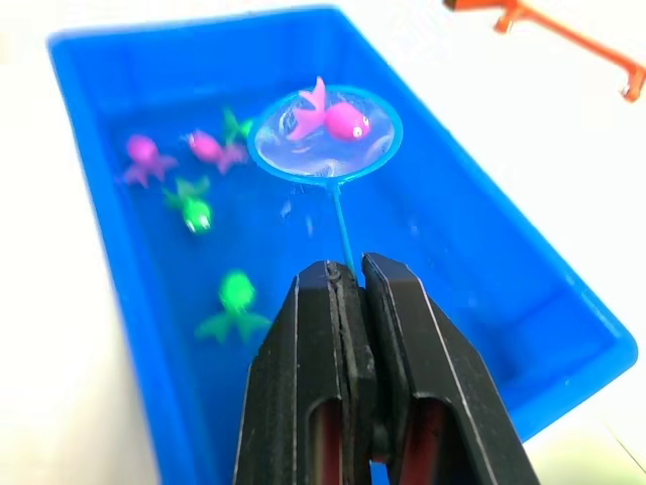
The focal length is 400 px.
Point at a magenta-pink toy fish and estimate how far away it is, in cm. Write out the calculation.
Location: (142, 151)
Opposite edges: (126, 183), (156, 146)
Apparent span = √((156 − 126)² + (183 − 146)²) = 48 px
Actual span ≈ 3.2 cm
Distance from the camera = focal length × actual span / apparent span = 400 × 3.2 / 48 = 26.7 cm
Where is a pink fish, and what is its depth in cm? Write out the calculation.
Location: (205, 147)
Opposite edges: (189, 144), (242, 163)
Apparent span = √((242 − 189)² + (163 − 144)²) = 56 px
Actual span ≈ 3.7 cm
Distance from the camera = focal length × actual span / apparent span = 400 × 3.7 / 56 = 26.4 cm
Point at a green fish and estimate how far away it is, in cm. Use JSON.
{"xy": [196, 211], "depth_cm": 23.1}
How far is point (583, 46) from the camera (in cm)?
49.0
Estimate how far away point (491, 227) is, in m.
0.22
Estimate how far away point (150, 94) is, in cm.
26.8
